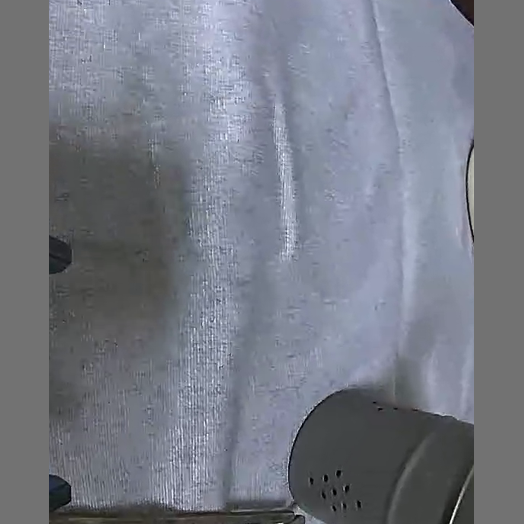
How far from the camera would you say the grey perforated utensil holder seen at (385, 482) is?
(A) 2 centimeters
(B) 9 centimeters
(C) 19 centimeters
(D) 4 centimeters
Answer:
C
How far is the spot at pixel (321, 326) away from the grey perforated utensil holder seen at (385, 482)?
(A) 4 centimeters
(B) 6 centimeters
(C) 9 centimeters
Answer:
C
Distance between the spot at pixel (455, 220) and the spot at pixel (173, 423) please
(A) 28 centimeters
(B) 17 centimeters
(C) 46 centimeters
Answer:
A
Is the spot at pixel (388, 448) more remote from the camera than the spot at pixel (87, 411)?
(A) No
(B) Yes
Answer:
B
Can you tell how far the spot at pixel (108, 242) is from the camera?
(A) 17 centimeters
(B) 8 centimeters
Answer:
A
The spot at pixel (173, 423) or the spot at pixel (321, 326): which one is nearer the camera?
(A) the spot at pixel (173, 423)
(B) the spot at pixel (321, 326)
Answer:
A
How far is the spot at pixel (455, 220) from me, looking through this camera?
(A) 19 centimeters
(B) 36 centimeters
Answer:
B
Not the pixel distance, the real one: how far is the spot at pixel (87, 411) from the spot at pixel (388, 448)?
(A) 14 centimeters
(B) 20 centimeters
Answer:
A
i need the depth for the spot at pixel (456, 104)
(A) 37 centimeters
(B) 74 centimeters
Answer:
A
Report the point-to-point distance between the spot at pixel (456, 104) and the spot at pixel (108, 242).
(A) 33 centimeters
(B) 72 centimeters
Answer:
A
